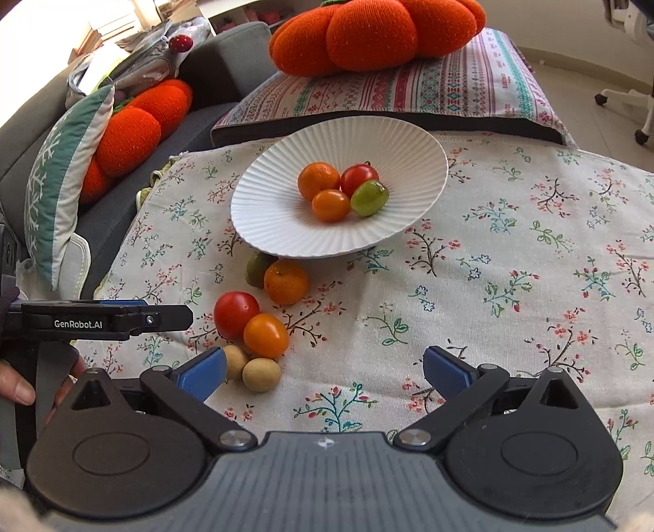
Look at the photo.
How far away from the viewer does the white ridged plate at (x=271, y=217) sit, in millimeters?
It's about 290mm away.
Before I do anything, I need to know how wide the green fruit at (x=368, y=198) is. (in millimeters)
About 34mm, judging by the image.
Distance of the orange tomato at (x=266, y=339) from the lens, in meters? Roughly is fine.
Roughly 0.22m from the viewpoint.
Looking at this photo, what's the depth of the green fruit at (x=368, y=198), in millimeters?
Roughly 252mm from the viewpoint.
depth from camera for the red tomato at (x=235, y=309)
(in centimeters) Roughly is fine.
The camera is 24cm from the red tomato at (x=235, y=309).
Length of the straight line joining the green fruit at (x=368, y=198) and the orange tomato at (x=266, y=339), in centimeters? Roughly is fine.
That's roughly 14cm.
